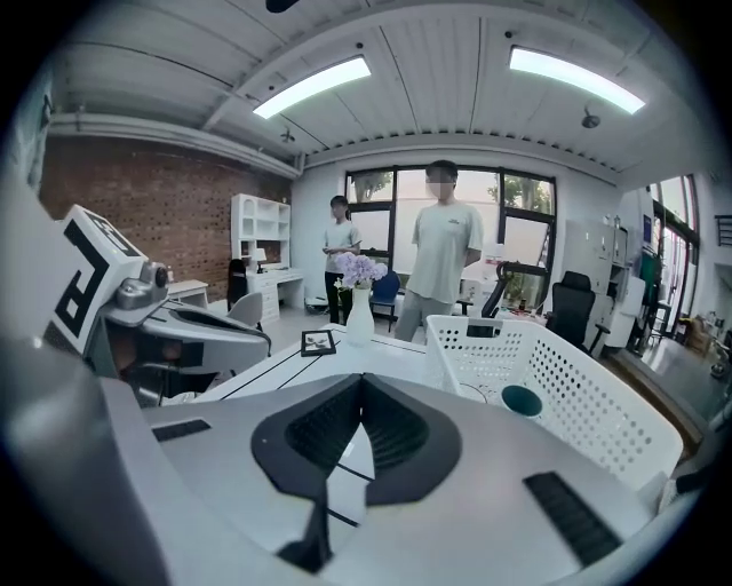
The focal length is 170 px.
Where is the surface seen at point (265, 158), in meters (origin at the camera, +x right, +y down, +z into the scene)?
(-1.531, -2.016, 2.029)

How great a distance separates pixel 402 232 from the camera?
2719 millimetres

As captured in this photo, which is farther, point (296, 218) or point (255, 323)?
point (296, 218)

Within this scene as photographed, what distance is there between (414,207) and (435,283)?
2.00m

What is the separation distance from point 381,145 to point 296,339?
10.027 ft

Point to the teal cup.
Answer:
(522, 400)

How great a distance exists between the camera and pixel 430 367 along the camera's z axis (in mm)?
264

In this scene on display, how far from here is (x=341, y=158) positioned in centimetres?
250.9

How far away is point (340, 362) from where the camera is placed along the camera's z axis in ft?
1.63

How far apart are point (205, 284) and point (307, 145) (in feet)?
8.75

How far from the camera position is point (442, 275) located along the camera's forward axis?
1.04 meters

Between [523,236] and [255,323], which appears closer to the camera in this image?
[255,323]

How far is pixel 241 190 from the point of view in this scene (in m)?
2.16

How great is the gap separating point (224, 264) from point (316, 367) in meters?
2.71

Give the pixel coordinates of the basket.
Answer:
(595, 395)

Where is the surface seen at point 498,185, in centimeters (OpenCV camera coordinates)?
(196.8, -156.6, 197.3)

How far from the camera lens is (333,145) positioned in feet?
7.91

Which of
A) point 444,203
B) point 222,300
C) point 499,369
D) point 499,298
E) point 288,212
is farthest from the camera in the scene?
point 288,212

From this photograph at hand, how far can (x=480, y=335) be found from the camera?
30.5cm
